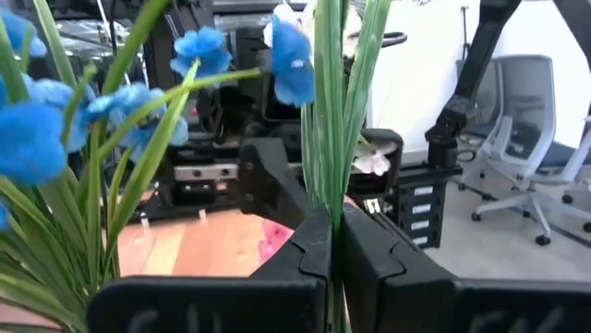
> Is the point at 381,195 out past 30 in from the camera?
No
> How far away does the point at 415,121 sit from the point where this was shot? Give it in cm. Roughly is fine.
287 cm
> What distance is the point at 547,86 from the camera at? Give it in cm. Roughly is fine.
161 cm
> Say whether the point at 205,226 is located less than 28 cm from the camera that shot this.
No
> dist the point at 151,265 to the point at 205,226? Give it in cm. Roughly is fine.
12 cm
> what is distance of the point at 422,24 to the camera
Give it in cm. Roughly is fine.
263 cm
